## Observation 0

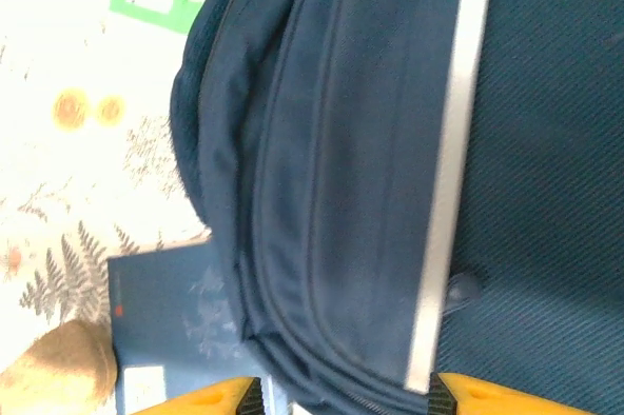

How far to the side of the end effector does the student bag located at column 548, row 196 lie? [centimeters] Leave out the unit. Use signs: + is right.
+7.9

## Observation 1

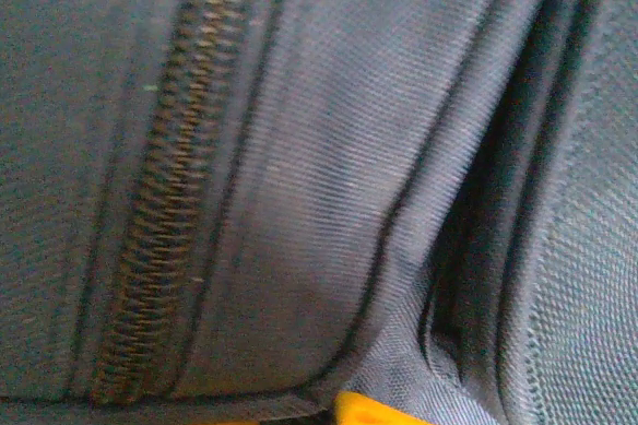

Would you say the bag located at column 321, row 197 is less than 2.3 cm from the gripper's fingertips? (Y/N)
N.

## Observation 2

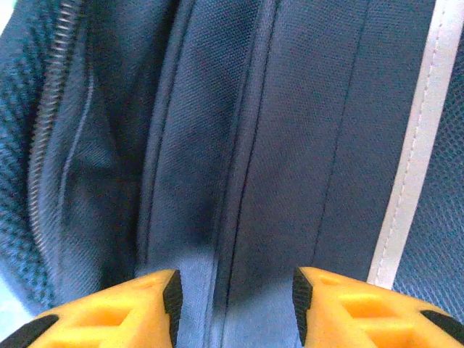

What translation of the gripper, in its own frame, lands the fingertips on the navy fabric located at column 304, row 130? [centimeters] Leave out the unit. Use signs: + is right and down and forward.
[+2.4, -4.3, +2.9]

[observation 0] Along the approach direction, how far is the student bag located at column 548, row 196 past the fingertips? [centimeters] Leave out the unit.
7.9

